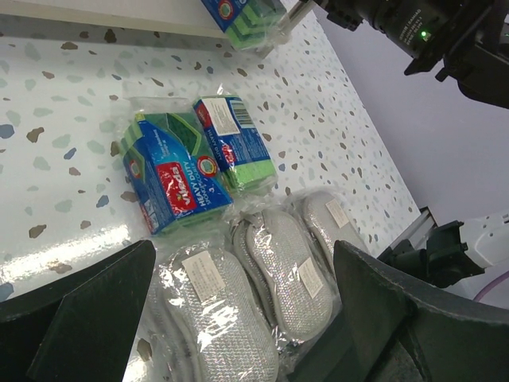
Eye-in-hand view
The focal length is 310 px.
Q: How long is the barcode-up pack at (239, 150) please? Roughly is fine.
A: 129 mm
